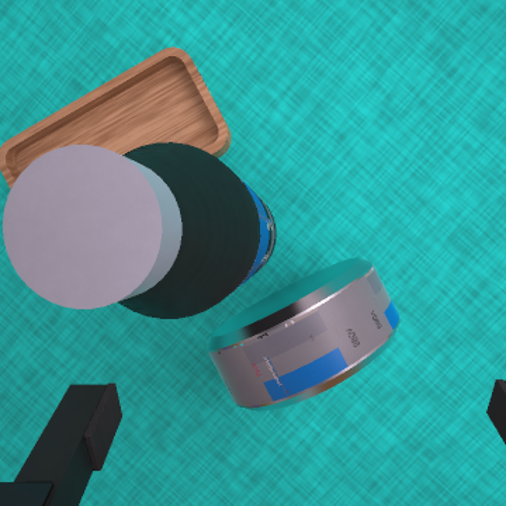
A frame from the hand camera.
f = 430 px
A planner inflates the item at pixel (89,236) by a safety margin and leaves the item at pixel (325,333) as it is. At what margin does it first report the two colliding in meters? 0.014
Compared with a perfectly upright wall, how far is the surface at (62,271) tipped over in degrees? 90
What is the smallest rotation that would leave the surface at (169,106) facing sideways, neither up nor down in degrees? 90
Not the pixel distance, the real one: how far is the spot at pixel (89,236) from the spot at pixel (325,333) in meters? 0.101
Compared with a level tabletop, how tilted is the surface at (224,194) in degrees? 68
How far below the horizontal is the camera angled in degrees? 83
